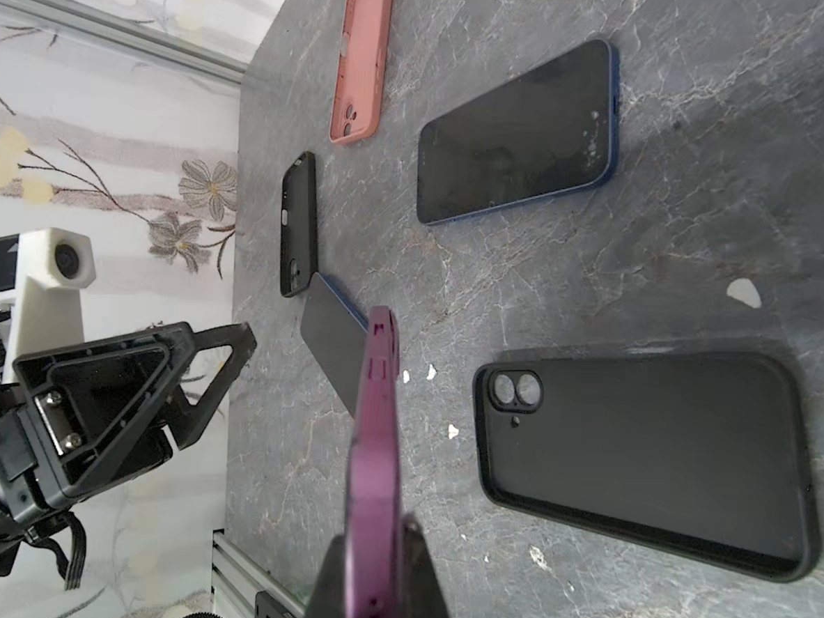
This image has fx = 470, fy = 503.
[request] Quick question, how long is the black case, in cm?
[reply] The length of the black case is about 15.2 centimetres.
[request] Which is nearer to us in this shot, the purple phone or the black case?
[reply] Of the purple phone and the black case, the shallower in depth is the purple phone.
